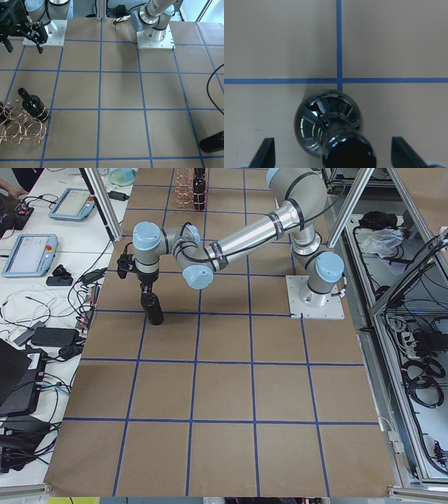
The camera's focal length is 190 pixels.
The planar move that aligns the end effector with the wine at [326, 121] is 0.5 cm left and 1.8 cm up.
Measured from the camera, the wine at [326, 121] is 15.7 cm away.
